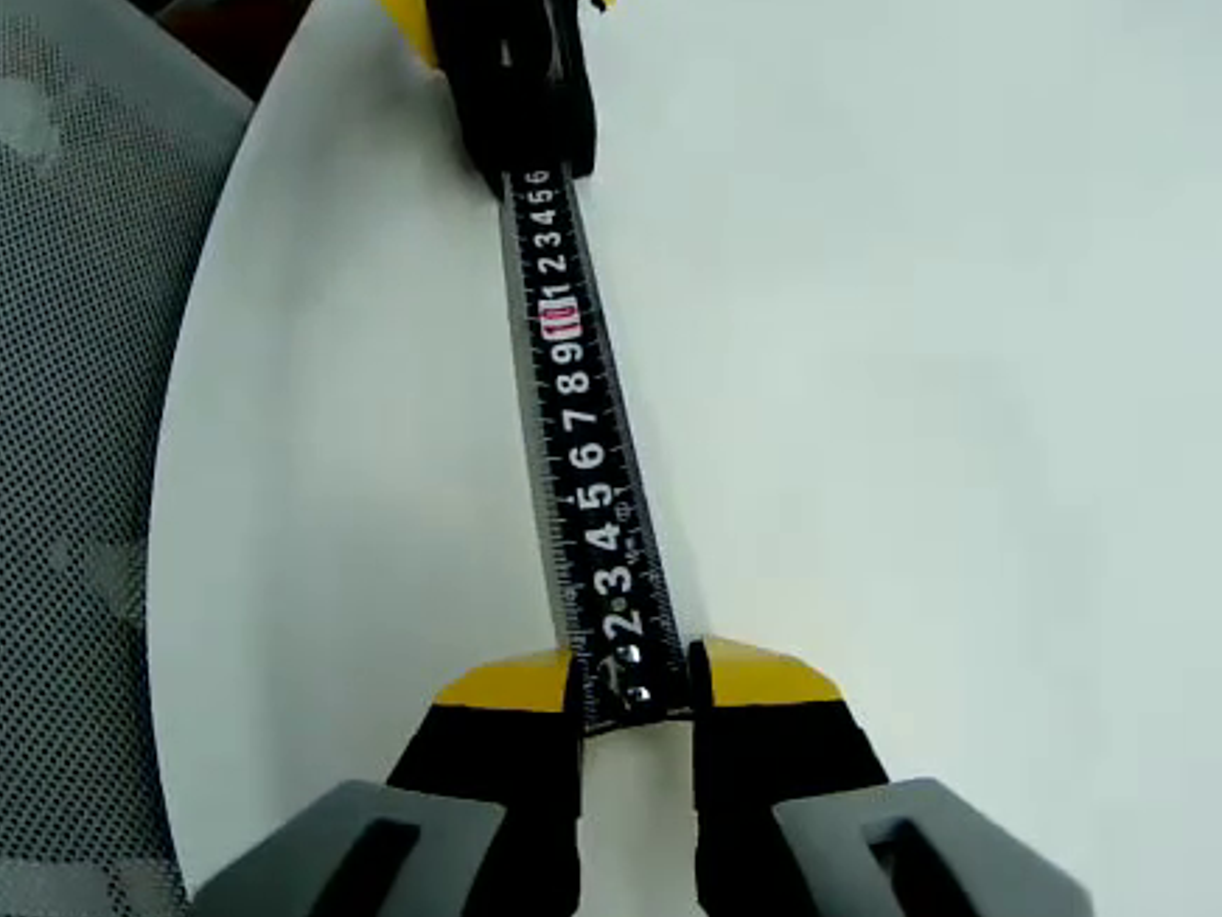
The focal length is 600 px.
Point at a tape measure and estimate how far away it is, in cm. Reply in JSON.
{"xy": [595, 534], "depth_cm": 13.2}
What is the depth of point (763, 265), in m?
0.18
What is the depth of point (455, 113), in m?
0.23
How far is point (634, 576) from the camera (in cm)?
12.7
